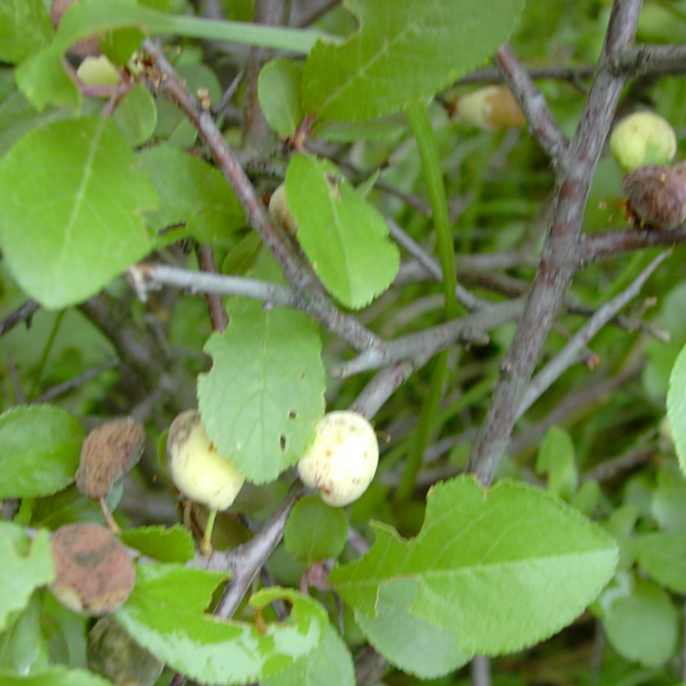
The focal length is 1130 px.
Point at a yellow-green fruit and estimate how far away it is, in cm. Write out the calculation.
Position in the image: (200, 464)
Opposite edges: (175, 419), (226, 507)
Apparent size = √((226 − 175)² + (507 − 419)²) = 102 px
True size ≈ 1.8 cm
Distance = focal length × true size / apparent size = 1130 × 1.8 / 102 = 19.9 cm
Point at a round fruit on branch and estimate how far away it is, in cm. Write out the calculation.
Position in the image: (341, 459)
Opposite edges: (329, 505), (352, 411)
Apparent size = √((352 − 329)² + (505 − 411)²) = 97 px
True size ≈ 1.6 cm
Distance = focal length × true size / apparent size = 1130 × 1.6 / 97 = 18.6 cm
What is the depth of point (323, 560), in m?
0.211
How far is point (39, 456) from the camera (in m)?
0.194
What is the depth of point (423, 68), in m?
0.185
